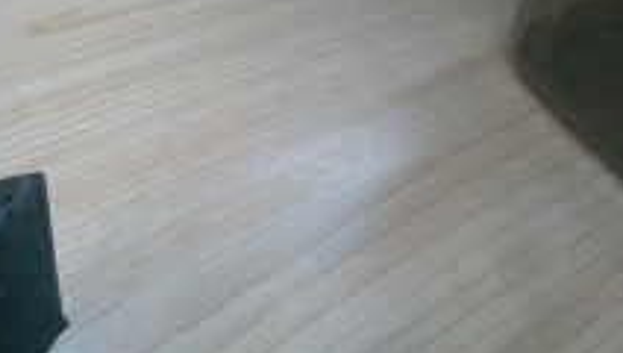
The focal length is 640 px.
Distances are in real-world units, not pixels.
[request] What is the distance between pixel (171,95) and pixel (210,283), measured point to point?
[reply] 2 in
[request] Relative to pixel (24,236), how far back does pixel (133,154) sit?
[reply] 3 in
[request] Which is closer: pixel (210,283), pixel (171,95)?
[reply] Pixel (210,283)
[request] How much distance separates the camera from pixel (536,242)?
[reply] 6 in
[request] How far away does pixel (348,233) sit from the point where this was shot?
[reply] 6 in
